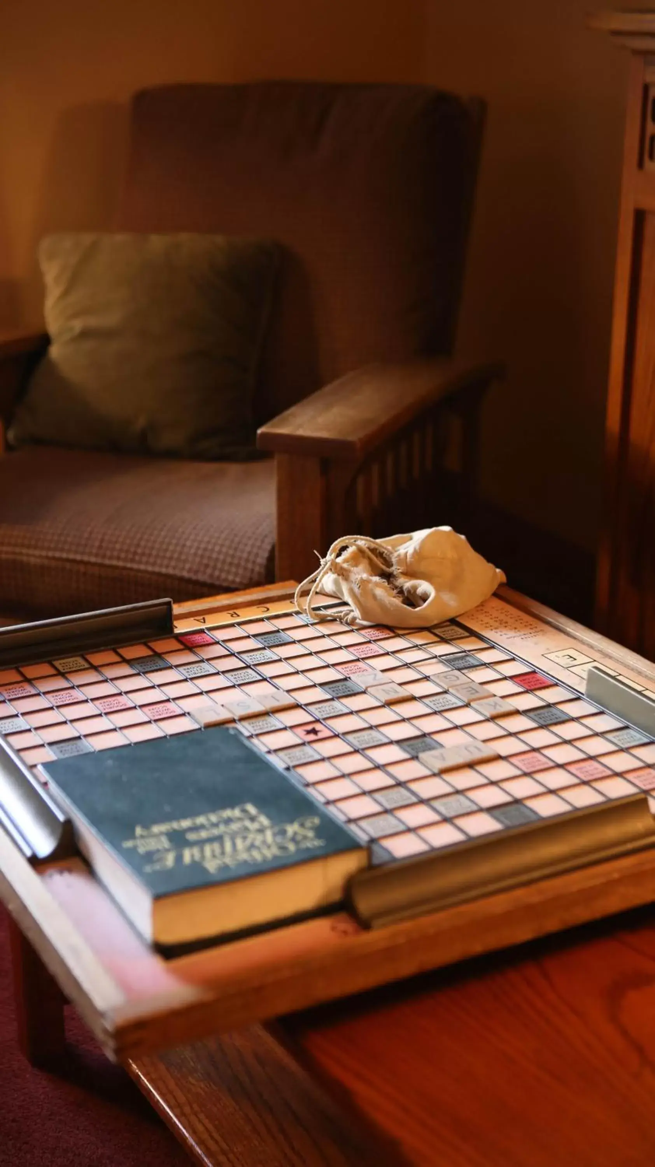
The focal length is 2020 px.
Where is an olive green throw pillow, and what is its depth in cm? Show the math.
Position in the image: (149, 344)
Edges: (9, 438), (278, 256)
Size in pixels = √((278 − 9)² + (438 − 256)²) = 325 px
True size ≈ 46.3 cm
Depth = focal length × true size ÷ size in pixels = 2020 × 46.3 ÷ 325 = 287.8 cm
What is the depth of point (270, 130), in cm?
298.5
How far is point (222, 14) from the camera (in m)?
3.337
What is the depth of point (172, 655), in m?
1.940
